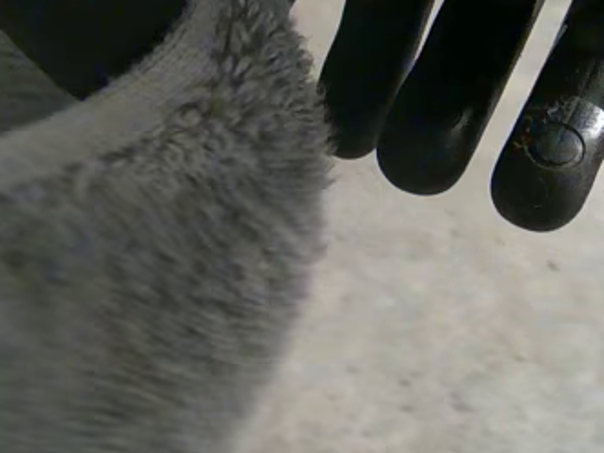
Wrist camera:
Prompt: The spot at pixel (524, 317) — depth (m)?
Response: Roughly 0.629 m from the viewpoint.

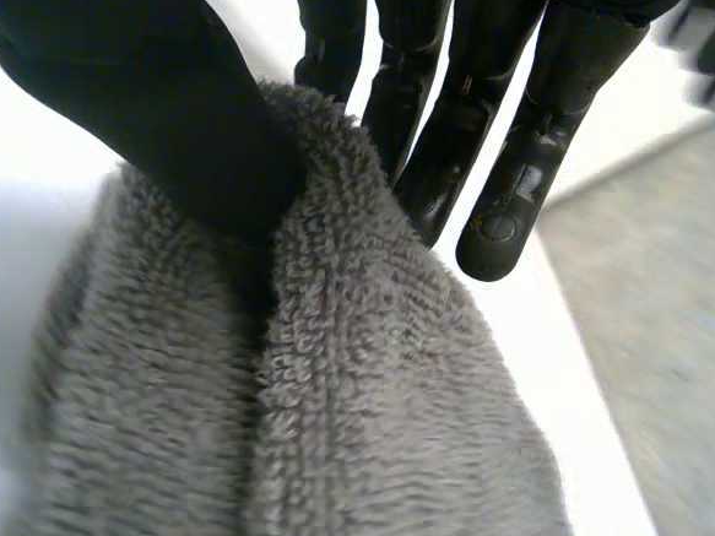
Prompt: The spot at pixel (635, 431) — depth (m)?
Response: Roughly 0.634 m from the viewpoint.

